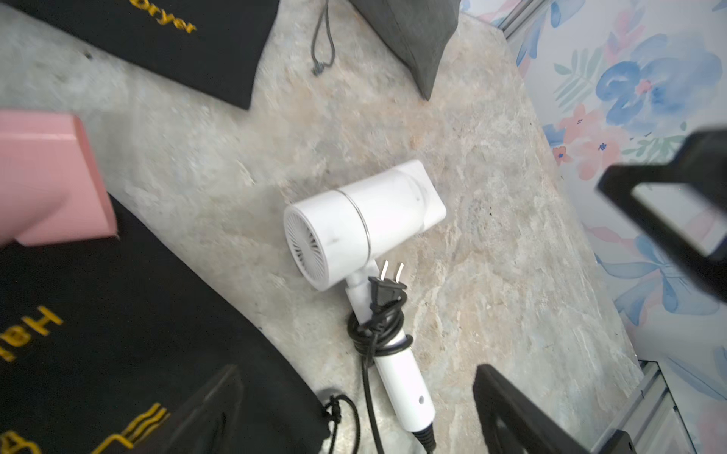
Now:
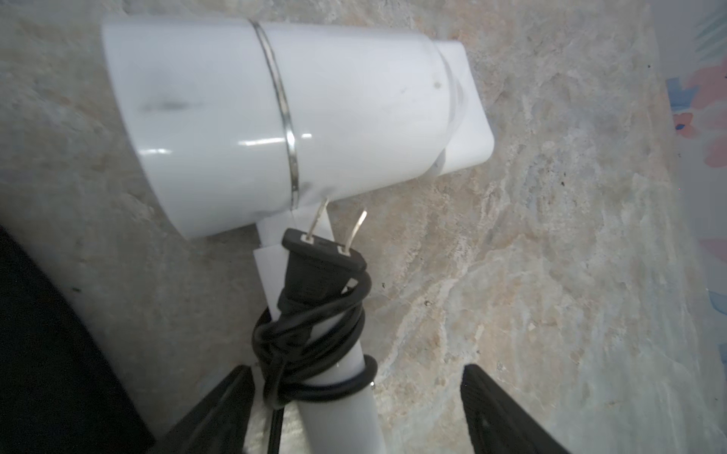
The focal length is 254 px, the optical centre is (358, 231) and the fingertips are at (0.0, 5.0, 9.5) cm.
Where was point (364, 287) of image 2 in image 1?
[404, 296]
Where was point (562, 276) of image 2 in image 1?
[501, 272]
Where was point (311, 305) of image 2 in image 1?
[385, 307]
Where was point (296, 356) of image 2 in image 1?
[382, 332]
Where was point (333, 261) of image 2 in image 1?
[393, 286]
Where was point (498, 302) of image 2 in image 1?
[466, 295]
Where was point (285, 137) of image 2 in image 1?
[367, 237]
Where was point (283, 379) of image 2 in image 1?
[376, 345]
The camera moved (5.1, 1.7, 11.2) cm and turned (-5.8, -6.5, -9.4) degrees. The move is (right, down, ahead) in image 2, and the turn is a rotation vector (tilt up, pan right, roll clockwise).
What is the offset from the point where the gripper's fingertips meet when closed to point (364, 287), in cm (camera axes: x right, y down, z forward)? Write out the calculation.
In image 1: (404, 296)
Lens distortion: small
With the camera's turn undone = (404, 296) rotated by (5.8, 6.5, 9.4) degrees = (424, 280)
Shift in x = 424 - 364 = 60 px
Pixels from centre = 424 - 358 = 66 px
Depth = (focal length * move right - pixels from centre * move ahead) / shift = (254 * 5.1 - 66 * 11.2) / 60 = (1295.4 - 739.2) / 60 = 556.2 / 60 = 9.3 cm
Right of the camera ≈ 0.2 cm
Down from the camera ≈ 1.9 cm
From the fingertips = (right, down, depth) - fingertips = (0.2, 1.9, 9.3) - (0.0, 5.0, 9.5) = (0.2, -3.1, -0.2) cm
Would the fingertips close on that exact spot? no
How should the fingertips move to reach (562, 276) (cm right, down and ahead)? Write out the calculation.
In image 1: (501, 272)
Lens distortion: small
With the camera's turn undone = (501, 272) rotated by (5.8, 6.5, 9.4) degrees = (532, 274)
Shift in x = 532 - 562 = -30 px
Pixels from centre = 532 - 358 = 174 px
Depth = (focal length * move right - pixels from centre * move ahead) / shift = (254 * 5.1 - 174 * 11.2) / (-30) = (1295.4 - 1948.8) / (-30) = -653.4 / (-30) = 21.8 cm
Right of the camera ≈ 17.6 cm
Down from the camera ≈ 3.6 cm
From the fingertips = (right, down, depth) - fingertips = (17.6, 3.6, 21.8) - (0.0, 5.0, 9.5) = (17.6, -1.4, 12.3) cm
Would the fingertips close on that exact spot? no
